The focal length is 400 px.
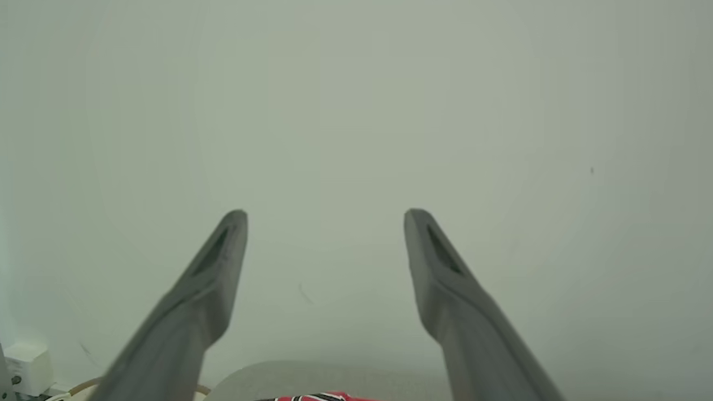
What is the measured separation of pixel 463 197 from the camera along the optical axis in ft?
1.815

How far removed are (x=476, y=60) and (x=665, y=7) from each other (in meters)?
0.220

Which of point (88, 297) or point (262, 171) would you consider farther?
point (88, 297)

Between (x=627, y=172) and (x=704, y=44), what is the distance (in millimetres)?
168

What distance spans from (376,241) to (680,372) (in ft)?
1.496

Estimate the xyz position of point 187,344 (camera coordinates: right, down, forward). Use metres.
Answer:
(-0.031, 0.027, 0.068)

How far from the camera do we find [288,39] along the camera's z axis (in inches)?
21.02

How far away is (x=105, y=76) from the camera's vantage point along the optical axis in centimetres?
56.6

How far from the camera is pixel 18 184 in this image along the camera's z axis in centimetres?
62.5

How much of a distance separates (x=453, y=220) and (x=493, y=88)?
18.2cm

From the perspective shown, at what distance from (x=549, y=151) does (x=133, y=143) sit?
1.995 feet

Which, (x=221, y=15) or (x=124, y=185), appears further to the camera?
(x=124, y=185)

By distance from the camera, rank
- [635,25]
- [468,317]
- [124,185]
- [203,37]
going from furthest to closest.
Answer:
1. [124,185]
2. [203,37]
3. [635,25]
4. [468,317]

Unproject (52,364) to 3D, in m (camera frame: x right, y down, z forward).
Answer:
(-0.604, 0.327, 0.695)

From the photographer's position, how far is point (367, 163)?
56.1cm

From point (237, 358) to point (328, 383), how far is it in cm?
26.2

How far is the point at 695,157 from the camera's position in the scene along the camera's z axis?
1.667 feet

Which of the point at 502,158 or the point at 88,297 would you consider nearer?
the point at 502,158

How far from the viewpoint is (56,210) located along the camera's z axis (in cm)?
62.9

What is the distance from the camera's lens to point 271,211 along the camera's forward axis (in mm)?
590

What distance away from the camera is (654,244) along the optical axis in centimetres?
53.2

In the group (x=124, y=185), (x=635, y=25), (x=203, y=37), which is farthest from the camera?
(x=124, y=185)

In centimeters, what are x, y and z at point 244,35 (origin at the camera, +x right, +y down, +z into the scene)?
(-15.8, -23.2, 53.7)
